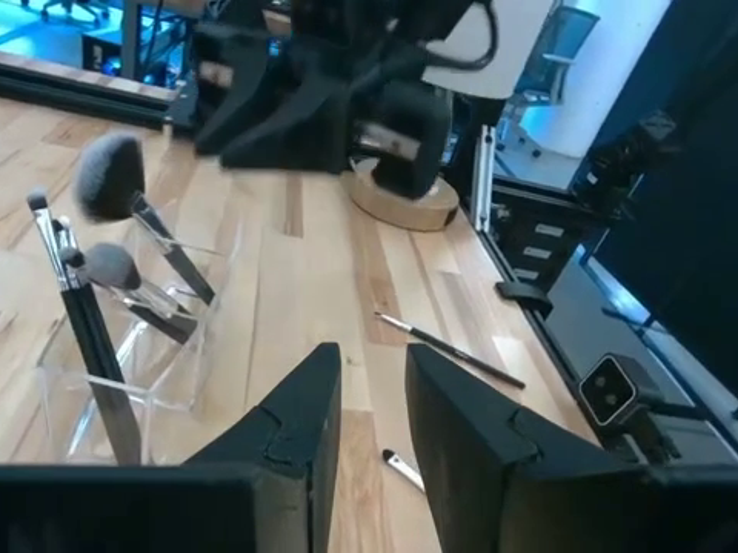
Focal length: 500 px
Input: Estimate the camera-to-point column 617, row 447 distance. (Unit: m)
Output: 0.402 meters.
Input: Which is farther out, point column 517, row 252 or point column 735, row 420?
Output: Point column 735, row 420.
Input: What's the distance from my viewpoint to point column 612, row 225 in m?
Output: 0.849 meters.
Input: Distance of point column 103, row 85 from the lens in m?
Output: 0.715 meters.
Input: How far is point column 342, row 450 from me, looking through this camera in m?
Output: 0.329 meters.
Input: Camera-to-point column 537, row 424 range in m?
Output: 0.071 meters.
